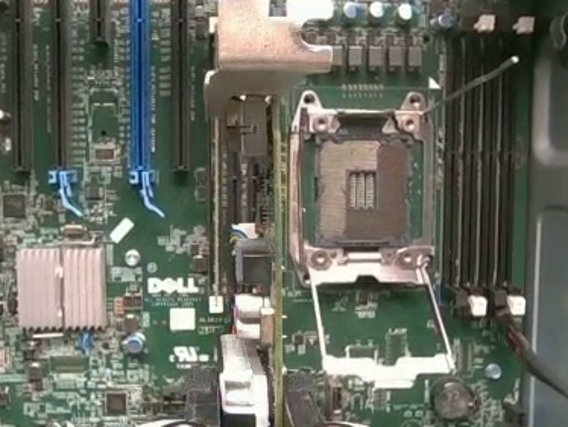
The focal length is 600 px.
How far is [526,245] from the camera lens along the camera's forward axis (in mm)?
338

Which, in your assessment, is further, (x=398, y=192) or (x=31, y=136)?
(x=398, y=192)

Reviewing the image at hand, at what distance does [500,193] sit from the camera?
1.091 feet

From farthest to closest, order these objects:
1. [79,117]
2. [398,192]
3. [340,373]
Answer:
[398,192] → [79,117] → [340,373]

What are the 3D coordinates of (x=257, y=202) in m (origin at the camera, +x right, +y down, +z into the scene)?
(-0.014, -0.006, 0.311)

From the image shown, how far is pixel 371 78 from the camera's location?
0.321 metres

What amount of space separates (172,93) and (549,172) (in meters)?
0.199

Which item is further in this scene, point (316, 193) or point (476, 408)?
point (476, 408)

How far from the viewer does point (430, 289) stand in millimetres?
307

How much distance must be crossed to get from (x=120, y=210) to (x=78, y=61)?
3.15 inches

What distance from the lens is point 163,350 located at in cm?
31.4

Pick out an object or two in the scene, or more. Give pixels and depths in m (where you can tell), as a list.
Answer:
- gpu (246, 215)
- heatsink (63, 286): 0.296 m
- open processor socket (356, 186): 0.322 m

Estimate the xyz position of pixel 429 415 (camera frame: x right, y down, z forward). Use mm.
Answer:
(78, 111, 338)

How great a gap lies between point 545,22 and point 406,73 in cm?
7.7

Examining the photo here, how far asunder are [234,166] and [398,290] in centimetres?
11.1

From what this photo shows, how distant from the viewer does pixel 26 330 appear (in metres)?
0.301

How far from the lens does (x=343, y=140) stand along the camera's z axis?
0.318 meters

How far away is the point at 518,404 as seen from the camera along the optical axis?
0.347 m
